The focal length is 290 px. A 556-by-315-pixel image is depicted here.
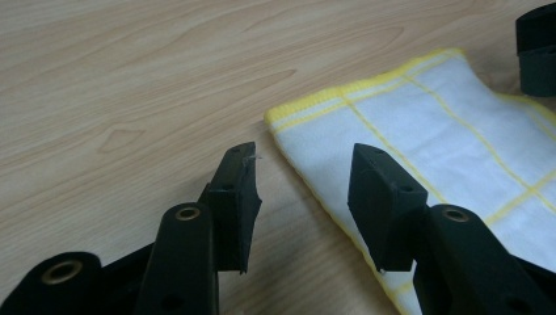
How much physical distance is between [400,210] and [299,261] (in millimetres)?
54

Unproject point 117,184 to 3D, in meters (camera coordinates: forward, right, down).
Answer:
(0.123, -0.070, 0.012)

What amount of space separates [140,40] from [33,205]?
110 millimetres

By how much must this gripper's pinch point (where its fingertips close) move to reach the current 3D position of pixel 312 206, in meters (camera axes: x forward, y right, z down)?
(0.012, 0.006, 0.014)

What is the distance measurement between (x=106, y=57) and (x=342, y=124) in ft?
0.456

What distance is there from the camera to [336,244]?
118 mm

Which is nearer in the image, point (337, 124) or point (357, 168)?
point (357, 168)

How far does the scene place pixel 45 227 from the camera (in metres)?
0.110

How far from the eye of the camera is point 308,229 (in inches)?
4.73

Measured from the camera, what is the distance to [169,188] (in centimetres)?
12.4

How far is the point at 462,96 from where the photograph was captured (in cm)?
16.5

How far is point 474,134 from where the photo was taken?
0.496 ft

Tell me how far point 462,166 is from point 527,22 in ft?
0.306

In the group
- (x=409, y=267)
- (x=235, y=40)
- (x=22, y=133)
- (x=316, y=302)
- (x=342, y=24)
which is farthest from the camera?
(x=342, y=24)

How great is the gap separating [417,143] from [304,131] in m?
0.059

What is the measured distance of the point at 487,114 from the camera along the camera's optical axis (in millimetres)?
160

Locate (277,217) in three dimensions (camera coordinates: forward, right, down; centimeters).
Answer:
(12.2, 0.0, 2.5)

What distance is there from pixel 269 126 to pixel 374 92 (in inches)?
2.49

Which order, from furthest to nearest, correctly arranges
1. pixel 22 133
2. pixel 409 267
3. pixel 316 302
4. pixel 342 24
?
pixel 342 24 → pixel 22 133 → pixel 316 302 → pixel 409 267

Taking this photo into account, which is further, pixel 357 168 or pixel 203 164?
pixel 203 164

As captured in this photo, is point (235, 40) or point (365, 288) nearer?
point (365, 288)

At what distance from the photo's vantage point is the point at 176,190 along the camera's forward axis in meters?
0.124

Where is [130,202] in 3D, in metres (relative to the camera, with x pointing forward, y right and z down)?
(0.119, -0.062, 0.019)

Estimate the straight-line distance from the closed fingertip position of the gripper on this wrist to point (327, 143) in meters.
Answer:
0.029

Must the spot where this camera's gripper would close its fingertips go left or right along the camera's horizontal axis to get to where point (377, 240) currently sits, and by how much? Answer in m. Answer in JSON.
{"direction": "right", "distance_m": 0.018}

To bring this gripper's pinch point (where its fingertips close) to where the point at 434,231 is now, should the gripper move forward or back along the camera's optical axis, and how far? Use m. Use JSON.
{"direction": "back", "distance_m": 0.049}

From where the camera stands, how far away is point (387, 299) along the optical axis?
0.108 metres
